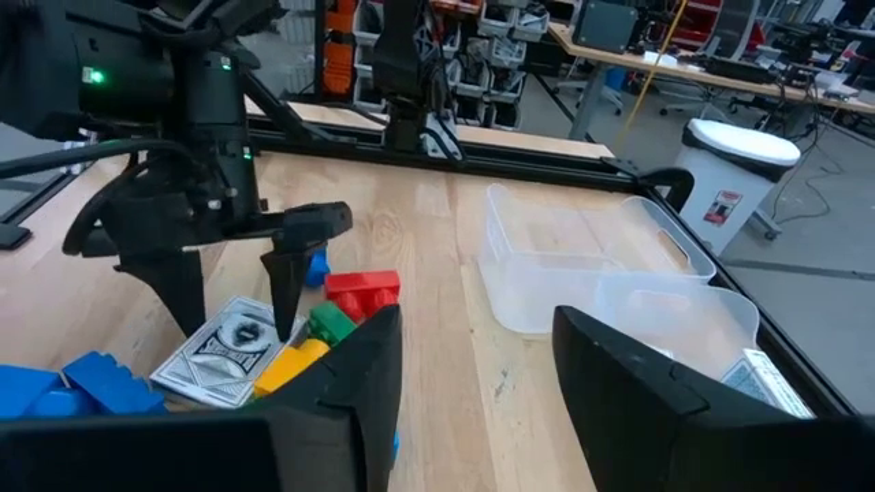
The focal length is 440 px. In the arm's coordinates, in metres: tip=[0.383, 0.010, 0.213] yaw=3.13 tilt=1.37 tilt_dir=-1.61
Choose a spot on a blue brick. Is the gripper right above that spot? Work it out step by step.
Blue brick: at (96, 375)
Spot straight below the gripper: below the image
Error right in the image ≈ -0.202 m
Error up in the image ≈ 0.105 m
Image right, in the arm's axes = (cos(yaw), sin(yaw)) = (cos(3.13), sin(3.13)) = (-1.000, 0.012)
Image up, in the arm's axes = (-sin(yaw), cos(yaw)) = (-0.012, -1.000)
Move = error right × image right + error up × image up = -0.202 × (-1.000, 0.012) + 0.105 × (-0.012, -1.000) = (0.201, -0.107) m
Target = tip + move = (0.383, 0.010) + (0.201, -0.107) = (0.584, -0.097) m
Length of the move = √(0.201² + (-0.107)²) = 0.228 m
Lined up (within 0.02 m)? 0.228 ≥ 0.02, so no
